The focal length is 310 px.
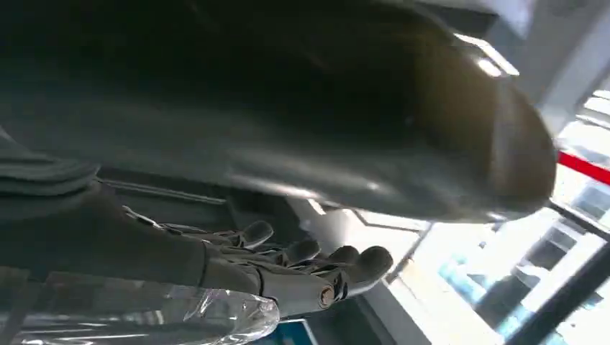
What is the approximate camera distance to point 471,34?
2.477 meters

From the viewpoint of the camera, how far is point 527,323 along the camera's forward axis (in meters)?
2.509

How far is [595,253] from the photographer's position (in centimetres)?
229.1

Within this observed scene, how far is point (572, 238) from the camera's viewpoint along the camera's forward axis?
2424 millimetres

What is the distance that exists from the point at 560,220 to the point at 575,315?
2.380 feet

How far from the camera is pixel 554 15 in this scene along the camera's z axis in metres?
0.834

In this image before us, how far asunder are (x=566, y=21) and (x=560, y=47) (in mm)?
72

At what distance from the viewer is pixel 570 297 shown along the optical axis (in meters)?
2.353

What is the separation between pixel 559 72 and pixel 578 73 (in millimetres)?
85

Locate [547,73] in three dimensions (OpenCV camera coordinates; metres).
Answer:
(0.647, -0.271, 0.823)

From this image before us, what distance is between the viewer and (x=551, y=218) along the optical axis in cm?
256.6

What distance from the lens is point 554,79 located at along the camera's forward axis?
0.806m

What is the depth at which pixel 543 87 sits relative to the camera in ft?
2.706

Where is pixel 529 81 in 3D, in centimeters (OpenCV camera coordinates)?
(62.0, -25.9, 85.5)

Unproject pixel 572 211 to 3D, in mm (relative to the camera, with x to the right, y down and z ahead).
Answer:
(2113, 293, 2434)
